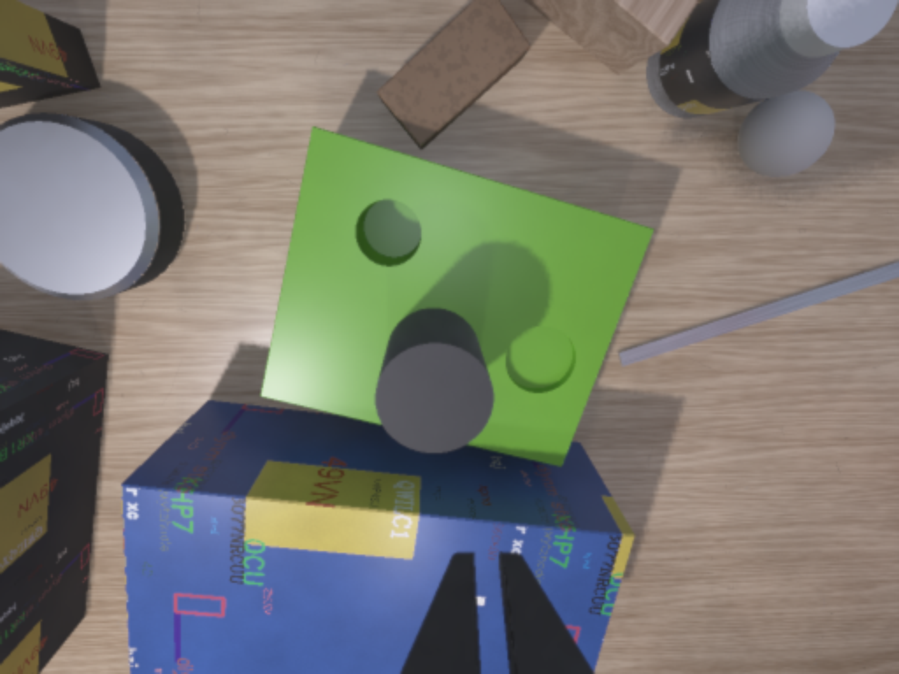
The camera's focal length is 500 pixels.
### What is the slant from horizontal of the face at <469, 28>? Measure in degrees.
0

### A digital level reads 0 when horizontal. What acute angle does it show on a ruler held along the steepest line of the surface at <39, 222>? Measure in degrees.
0

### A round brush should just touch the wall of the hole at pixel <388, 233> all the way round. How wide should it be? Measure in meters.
0.030

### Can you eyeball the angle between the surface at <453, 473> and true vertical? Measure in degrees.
0

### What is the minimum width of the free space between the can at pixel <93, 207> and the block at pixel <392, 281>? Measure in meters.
0.064

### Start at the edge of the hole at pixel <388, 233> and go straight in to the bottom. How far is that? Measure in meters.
0.033

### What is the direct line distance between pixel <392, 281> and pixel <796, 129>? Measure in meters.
0.198

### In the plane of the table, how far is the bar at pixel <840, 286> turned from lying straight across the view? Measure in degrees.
19

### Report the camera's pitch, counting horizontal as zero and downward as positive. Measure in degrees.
73

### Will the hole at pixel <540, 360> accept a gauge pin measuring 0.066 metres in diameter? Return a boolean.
false

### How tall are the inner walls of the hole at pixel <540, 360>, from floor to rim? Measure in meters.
0.006

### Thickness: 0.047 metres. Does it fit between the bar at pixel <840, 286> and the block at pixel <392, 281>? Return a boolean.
false

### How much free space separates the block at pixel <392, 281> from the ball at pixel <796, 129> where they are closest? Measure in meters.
0.064

